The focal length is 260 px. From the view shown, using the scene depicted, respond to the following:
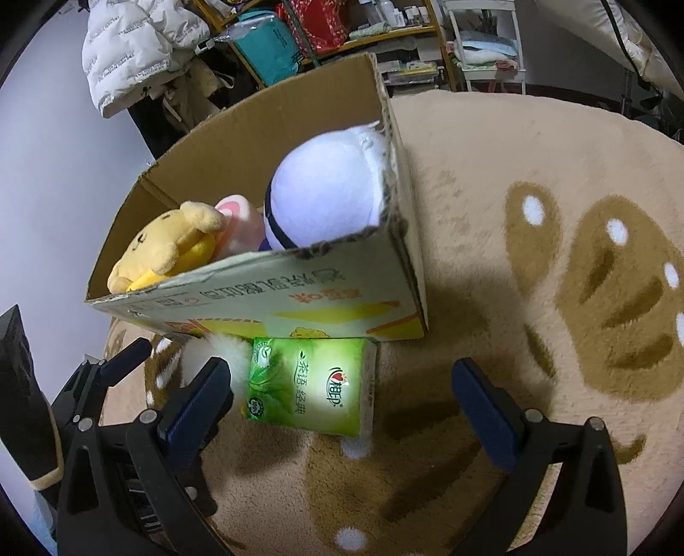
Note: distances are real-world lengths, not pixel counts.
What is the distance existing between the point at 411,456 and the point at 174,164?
293mm

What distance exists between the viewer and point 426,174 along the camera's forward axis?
7.97 inches

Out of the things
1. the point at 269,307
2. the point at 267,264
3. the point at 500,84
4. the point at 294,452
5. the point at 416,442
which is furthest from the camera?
the point at 500,84

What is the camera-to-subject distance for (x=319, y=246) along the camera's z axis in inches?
2.53

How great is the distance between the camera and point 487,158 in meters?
0.186

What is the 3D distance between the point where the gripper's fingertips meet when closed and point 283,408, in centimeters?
4.5

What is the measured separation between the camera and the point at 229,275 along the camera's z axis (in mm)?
76

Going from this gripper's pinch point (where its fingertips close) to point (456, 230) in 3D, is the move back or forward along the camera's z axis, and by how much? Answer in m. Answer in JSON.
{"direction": "forward", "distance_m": 0.040}

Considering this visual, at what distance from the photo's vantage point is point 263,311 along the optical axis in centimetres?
11.0

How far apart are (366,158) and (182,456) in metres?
0.119

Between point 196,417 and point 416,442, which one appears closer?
point 196,417

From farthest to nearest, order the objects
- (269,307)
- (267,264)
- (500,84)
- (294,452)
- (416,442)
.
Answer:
(500,84)
(294,452)
(416,442)
(269,307)
(267,264)

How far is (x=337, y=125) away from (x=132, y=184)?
121.1 centimetres

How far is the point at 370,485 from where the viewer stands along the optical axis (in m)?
0.122

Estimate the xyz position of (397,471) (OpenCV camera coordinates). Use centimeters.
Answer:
(3.3, 10.6, 12.0)

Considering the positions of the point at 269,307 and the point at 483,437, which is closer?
the point at 483,437

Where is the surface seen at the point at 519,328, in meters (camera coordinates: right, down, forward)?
(0.104, 0.025, 0.125)

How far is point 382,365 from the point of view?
0.152m

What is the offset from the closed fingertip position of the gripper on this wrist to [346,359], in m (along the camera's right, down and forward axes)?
(0.002, 0.002, 0.001)

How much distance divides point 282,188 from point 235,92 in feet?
3.727

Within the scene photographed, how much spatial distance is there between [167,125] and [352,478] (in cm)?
115.6

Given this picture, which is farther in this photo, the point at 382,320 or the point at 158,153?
the point at 158,153

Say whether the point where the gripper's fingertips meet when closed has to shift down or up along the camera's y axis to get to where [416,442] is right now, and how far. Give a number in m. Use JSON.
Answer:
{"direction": "down", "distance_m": 0.052}

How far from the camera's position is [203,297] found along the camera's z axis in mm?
95

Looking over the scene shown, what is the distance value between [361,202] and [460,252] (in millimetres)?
105

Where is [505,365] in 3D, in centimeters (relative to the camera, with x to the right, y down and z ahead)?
(9.2, 4.5, 12.1)

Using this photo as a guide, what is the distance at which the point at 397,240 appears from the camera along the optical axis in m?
0.061
